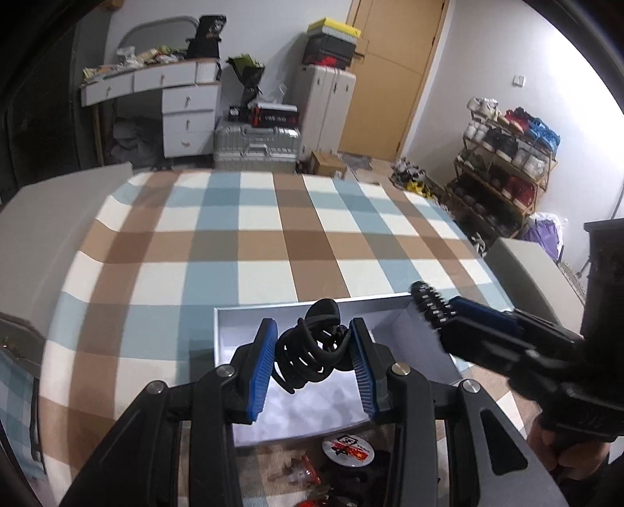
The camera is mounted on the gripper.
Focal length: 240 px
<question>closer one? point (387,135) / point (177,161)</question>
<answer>point (177,161)</answer>
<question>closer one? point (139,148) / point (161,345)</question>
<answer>point (161,345)</answer>
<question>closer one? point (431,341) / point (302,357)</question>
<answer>point (302,357)</answer>
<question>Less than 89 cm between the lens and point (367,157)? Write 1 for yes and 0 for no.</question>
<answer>0</answer>
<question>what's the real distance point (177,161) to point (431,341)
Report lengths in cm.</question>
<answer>167.3</answer>
